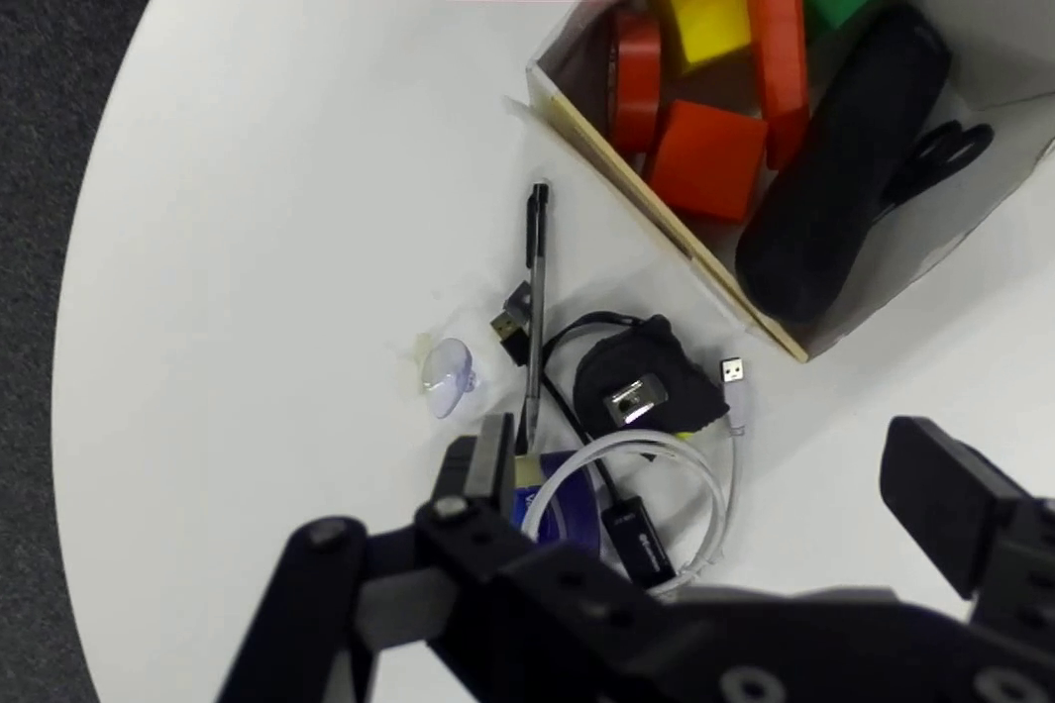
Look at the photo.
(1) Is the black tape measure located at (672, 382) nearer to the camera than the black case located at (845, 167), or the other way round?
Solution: the black case
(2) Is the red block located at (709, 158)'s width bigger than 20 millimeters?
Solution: yes
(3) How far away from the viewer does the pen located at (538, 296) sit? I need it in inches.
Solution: about 15.0 inches
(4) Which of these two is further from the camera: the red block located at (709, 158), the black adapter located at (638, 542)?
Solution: the black adapter
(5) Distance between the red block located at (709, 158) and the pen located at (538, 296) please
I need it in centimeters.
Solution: about 11.8 centimeters
